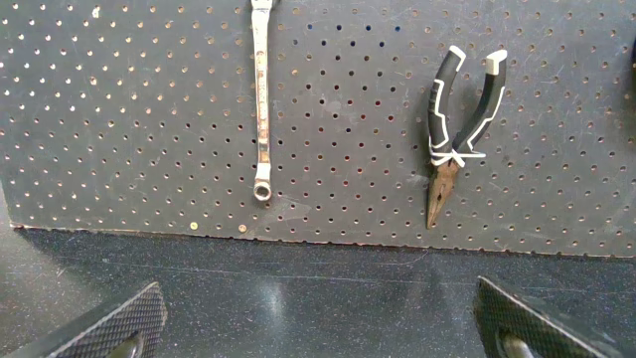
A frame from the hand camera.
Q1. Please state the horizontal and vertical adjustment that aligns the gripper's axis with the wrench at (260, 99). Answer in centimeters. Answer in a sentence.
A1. Jog 6.1 centimetres to the left and 0.8 centimetres up.

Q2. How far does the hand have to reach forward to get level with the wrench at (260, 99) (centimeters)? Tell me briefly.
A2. 22.3 centimetres forward.

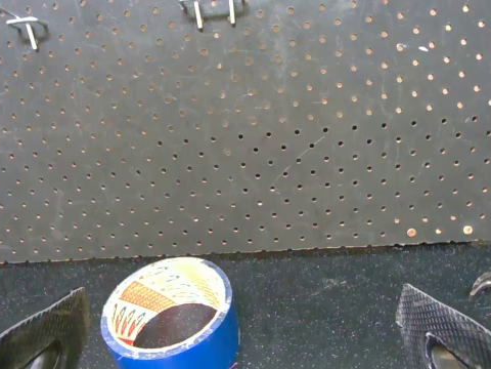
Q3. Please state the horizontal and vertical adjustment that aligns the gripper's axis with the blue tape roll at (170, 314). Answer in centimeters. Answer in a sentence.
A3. Jog 6.5 centimetres to the left and 15.6 centimetres down.

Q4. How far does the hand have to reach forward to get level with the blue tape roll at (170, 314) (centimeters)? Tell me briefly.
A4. 12.6 centimetres forward.

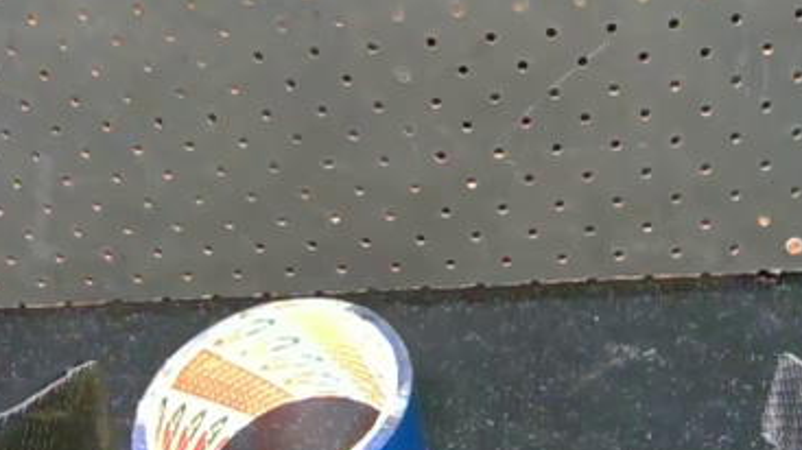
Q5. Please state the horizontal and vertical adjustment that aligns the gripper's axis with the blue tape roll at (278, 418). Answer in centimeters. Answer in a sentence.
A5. Jog 6.7 centimetres to the left and 15.7 centimetres down.

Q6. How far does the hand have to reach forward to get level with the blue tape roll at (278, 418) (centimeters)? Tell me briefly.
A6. 12.7 centimetres forward.

